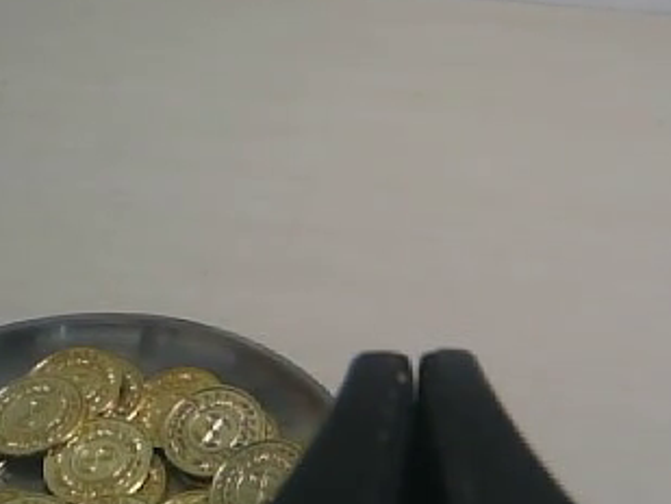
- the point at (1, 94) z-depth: 22.1 in
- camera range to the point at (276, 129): 21.1 in
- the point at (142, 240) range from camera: 18.3 in
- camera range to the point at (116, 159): 20.2 in
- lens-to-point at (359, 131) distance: 21.0 in
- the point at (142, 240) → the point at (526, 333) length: 6.6 in
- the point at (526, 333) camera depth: 16.4 in
